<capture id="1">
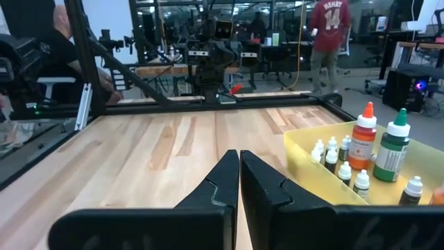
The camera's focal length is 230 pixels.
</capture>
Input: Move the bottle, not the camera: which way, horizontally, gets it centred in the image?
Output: left
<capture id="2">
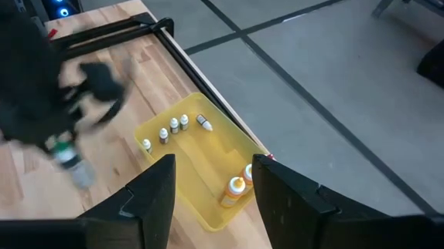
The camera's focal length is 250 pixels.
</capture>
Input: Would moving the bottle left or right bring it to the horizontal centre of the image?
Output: right
